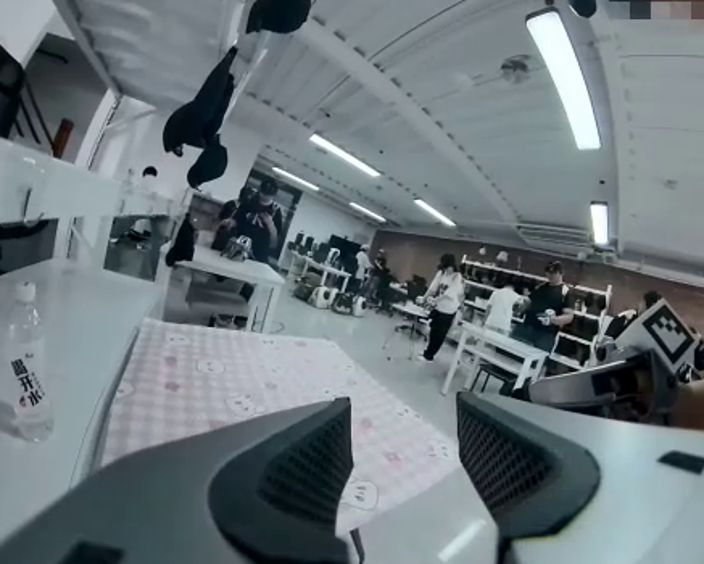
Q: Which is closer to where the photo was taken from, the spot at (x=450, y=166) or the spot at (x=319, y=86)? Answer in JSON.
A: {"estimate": "spot at (x=319, y=86)"}
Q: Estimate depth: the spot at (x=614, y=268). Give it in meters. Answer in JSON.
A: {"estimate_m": 2.51}
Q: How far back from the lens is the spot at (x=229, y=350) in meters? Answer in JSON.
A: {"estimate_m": 0.71}
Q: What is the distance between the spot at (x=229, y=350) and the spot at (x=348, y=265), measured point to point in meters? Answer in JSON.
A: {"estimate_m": 3.92}
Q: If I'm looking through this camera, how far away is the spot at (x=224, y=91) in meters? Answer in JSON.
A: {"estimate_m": 0.45}
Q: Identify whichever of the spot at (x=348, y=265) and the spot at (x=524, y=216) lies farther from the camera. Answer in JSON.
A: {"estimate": "spot at (x=348, y=265)"}
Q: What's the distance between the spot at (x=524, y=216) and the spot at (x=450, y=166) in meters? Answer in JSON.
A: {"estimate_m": 1.63}
